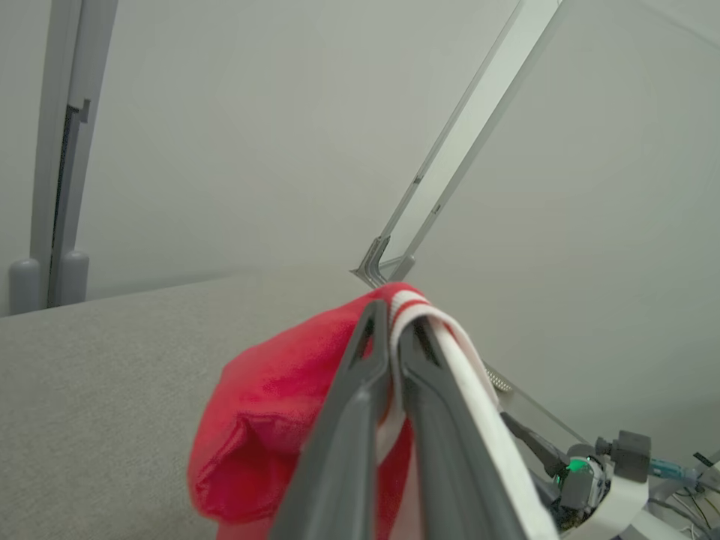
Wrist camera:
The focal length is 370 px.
Pixel (33,329) appears at a camera distance of 32.0 centimeters.
The real-world distance between pixel (29,508) and pixel (88,441) is approximately 5.0 centimeters.
Between pixel (196,310) and pixel (29,508), the object deeper in the scene is pixel (196,310).
From where the picture was taken, pixel (40,452) is about 26.2 centimeters away.
The estimated depth of pixel (85,407) from the camera is 29.6 centimeters.
The estimated depth of pixel (88,441) from the camera is 28.1 centimeters.
